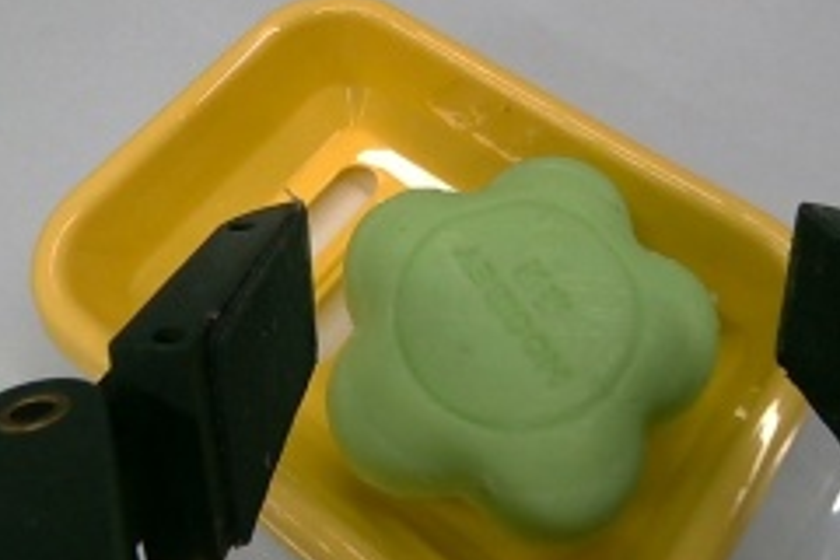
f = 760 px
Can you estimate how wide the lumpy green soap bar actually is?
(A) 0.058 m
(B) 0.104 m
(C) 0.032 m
A
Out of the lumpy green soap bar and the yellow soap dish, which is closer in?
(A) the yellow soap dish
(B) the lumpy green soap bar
B
